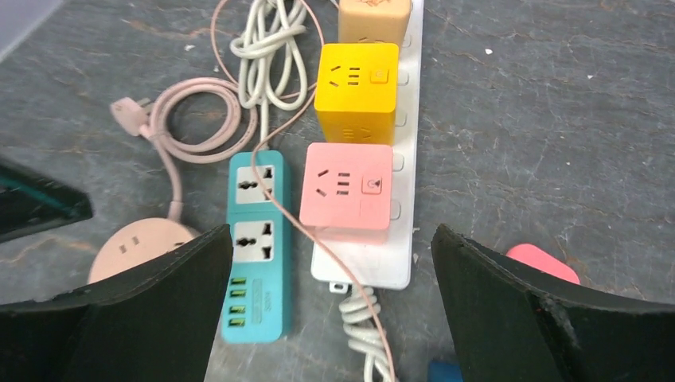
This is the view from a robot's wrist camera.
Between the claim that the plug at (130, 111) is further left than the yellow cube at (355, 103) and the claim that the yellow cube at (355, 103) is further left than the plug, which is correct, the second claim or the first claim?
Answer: The first claim.
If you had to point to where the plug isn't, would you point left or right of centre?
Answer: Right.
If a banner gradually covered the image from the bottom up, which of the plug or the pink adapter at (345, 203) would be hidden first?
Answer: The pink adapter.
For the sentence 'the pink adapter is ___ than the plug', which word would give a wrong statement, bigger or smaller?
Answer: Smaller.
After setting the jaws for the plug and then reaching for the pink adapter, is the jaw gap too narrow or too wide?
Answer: Too narrow.
